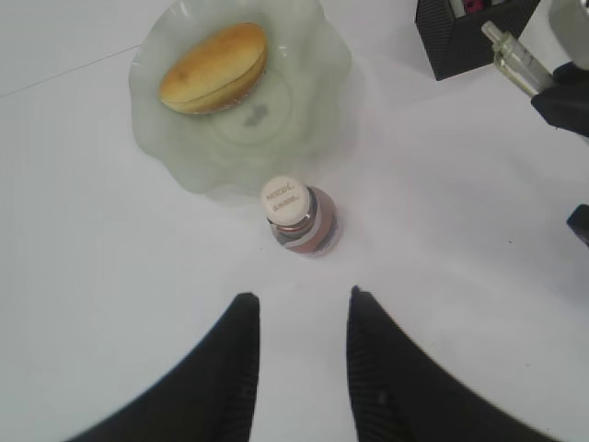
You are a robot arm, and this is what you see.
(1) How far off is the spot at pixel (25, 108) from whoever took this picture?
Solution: ~21.0 in
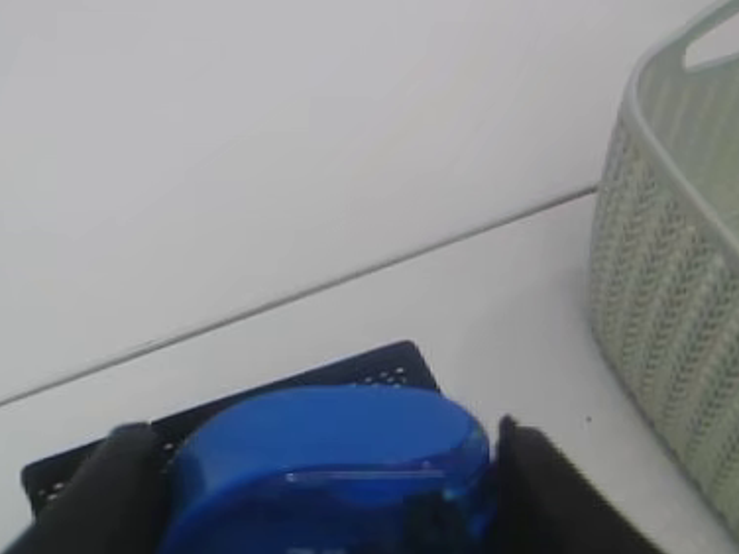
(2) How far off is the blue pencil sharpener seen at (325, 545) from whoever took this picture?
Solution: ~4.0 in
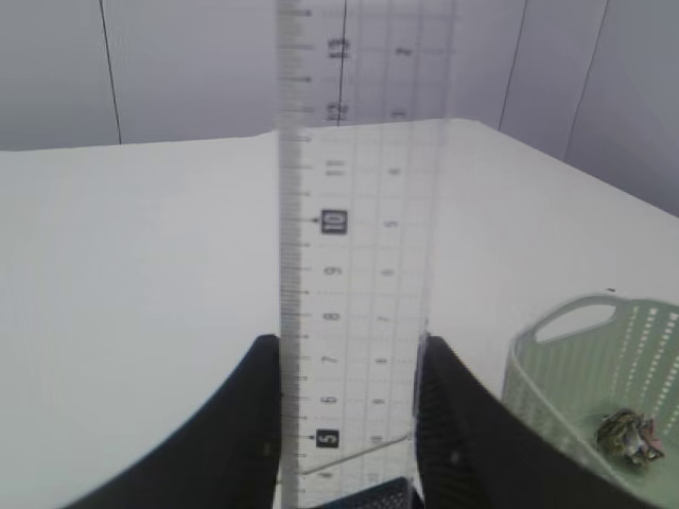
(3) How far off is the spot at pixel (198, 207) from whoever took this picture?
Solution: ~23.6 in
